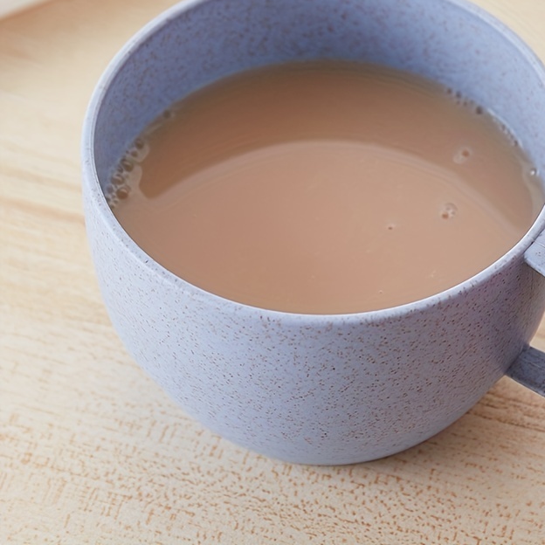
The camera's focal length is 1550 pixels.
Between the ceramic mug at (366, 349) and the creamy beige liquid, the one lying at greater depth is the creamy beige liquid.
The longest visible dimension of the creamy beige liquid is 10.2 cm.
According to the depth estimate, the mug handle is 34.0 cm from the camera.
